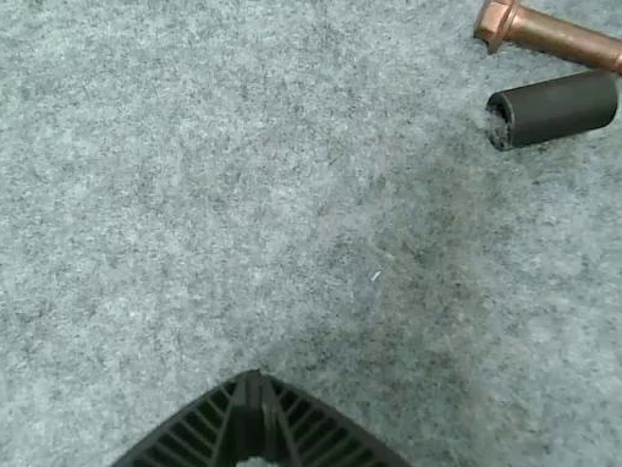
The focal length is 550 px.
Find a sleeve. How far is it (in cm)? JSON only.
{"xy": [554, 108], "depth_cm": 16.5}
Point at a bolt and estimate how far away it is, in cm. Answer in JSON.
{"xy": [592, 48], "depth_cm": 17.8}
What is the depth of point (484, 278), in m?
0.166
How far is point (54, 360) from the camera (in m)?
0.162
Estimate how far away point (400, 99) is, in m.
0.185
